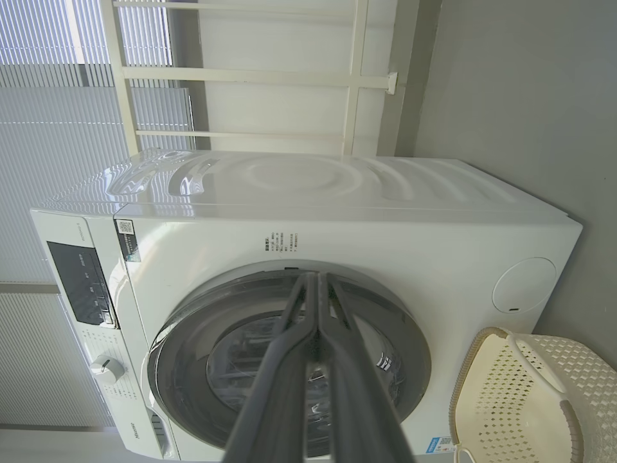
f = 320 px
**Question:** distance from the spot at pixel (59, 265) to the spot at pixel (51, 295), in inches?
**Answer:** 49.3 inches

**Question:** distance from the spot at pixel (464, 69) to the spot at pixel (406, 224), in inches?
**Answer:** 24.2 inches

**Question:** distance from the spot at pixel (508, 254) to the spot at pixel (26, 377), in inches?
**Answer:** 88.3 inches

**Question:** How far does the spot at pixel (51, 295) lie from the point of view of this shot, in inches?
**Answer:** 54.9 inches

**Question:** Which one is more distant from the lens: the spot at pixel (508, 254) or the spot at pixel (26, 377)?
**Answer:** the spot at pixel (26, 377)

